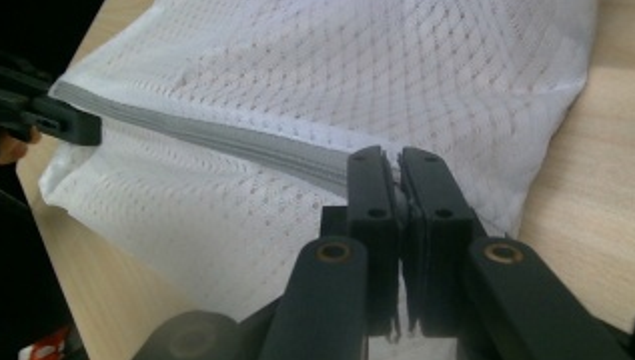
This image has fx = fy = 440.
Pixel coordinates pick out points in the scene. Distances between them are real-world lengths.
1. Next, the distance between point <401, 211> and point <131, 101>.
18.5 cm
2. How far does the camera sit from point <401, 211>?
8.5 cm
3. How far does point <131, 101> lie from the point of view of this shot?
22.6 cm
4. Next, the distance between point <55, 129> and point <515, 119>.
26.0 cm
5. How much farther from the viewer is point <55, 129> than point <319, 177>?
11.1 cm
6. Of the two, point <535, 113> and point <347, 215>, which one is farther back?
Point <535, 113>
